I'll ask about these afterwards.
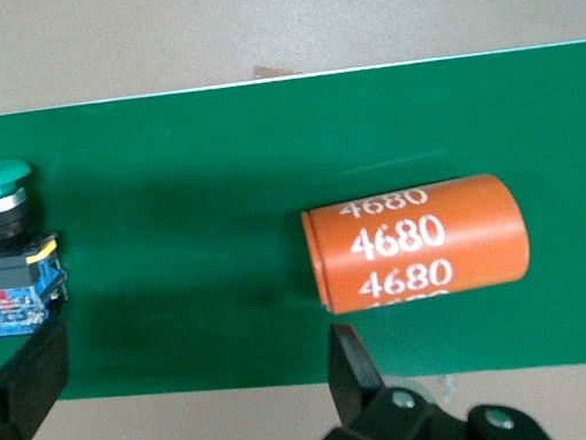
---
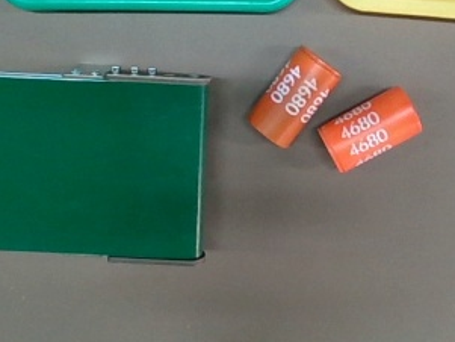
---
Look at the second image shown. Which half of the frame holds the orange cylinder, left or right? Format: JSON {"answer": "right"}
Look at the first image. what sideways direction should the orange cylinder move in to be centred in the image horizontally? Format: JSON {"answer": "left"}
